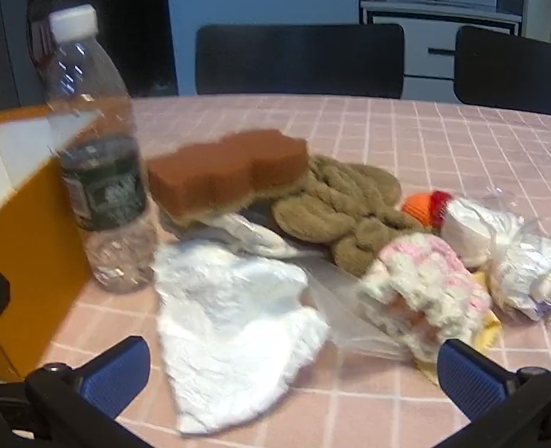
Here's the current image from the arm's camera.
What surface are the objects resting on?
They are on a table with a pinkish checked covering.

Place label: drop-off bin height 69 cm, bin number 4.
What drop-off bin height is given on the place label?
The drop-off bin height is 69 cm.

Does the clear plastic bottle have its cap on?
Yes, it does.

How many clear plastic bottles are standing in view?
There is one clear plastic bottle.

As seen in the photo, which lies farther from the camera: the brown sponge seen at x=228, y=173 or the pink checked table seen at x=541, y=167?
pink checked table

